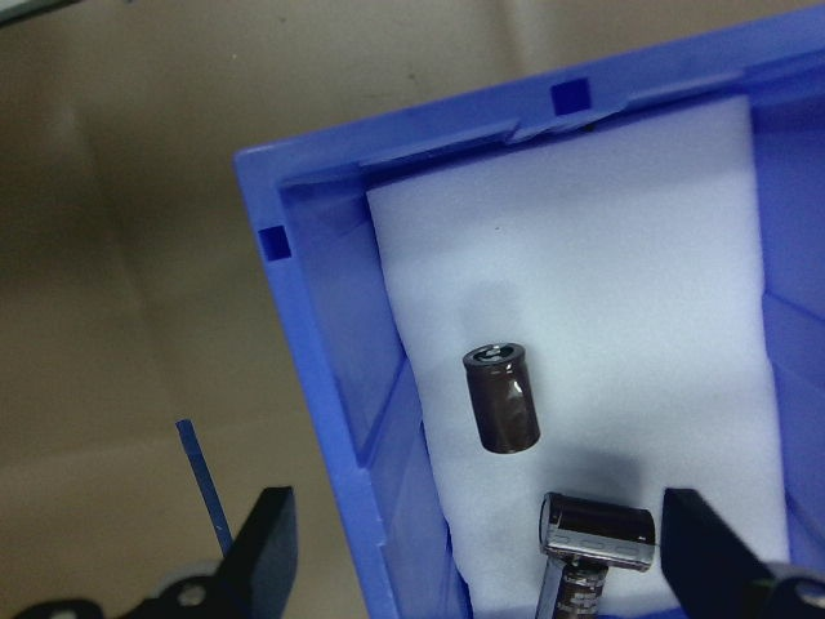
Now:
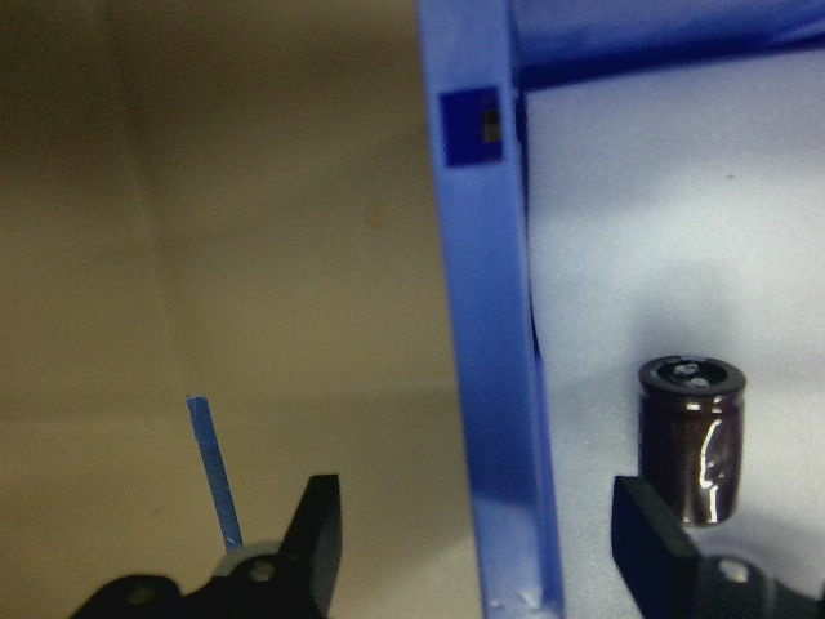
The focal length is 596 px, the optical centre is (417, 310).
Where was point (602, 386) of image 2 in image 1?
[448, 371]
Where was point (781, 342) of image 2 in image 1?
[553, 327]
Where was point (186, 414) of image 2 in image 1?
[176, 433]
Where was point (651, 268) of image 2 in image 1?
[463, 290]
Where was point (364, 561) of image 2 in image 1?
[319, 527]
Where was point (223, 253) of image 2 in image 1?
[190, 313]
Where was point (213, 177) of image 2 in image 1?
[177, 262]
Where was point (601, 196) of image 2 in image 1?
[423, 249]
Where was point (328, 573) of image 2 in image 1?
on the gripper
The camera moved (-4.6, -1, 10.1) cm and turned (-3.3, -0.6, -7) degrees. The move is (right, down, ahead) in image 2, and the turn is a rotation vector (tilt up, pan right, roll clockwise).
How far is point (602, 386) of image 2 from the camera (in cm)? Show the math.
Match in image 1: (448, 371)
Lens distortion: small
With the camera's turn undone = (448, 371) rotated by (3.3, 0.6, 7) degrees = (449, 340)
Parallax in x = 449 − 602 = -153 px
Pixels from centre = 449 − 417 = 32 px
Depth = (focal length × move right − pixels from centre × move ahead) ÷ parallax = (596 × (-4.6) − 32 × 10.1) ÷ (-153) = (-2741.6 − 323.2) ÷ (-153) = -3064.8 ÷ (-153) = 20.0 cm
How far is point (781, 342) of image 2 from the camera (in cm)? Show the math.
Match in image 1: (553, 327)
Lens distortion: small
With the camera's turn undone = (553, 327) rotated by (3.3, 0.6, 7) degrees = (558, 310)
Parallax in x = 558 − 781 = -223 px
Pixels from centre = 558 − 417 = 141 px
Depth = (focal length × move right − pixels from centre × move ahead) ÷ parallax = (596 × (-4.6) − 141 × 10.1) ÷ (-223) = (-2741.6 − 1424.1) ÷ (-223) = -4165.7 ÷ (-223) = 18.7 cm
